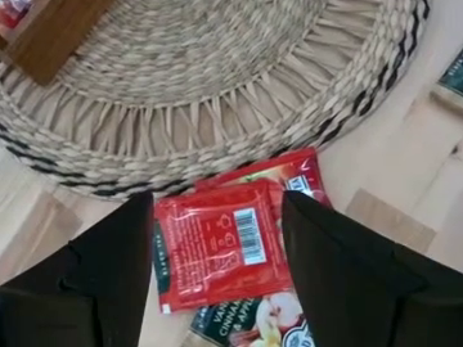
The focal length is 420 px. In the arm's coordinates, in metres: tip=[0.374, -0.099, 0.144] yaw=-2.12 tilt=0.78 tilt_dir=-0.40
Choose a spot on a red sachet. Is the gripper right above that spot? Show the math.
Red sachet: pixel (212, 251)
Where the gripper would land: (237, 273)
Error right in the picture ≈ -0.015 m
Error up in the picture ≈ 0.012 m
Picture right, in the arm's axes = (cos(yaw), sin(yaw)) = (cos(-2.12), sin(-2.12)) = (-0.522, -0.853)
Picture up, in the arm's axes = (-sin(yaw), cos(yaw)) = (0.853, -0.522)
Move = error right × picture right + error up × picture up = -0.015 × (-0.522, -0.853) + 0.012 × (0.853, -0.522) = (0.018, 0.007) m
Target = tip + move = (0.374, -0.099) + (0.018, 0.007) = (0.392, -0.092) m
Distance to move = √(0.018² + 0.007²) = 0.019 m
Lined up (within 0.02 m)? 0.019 < 0.02, so yes
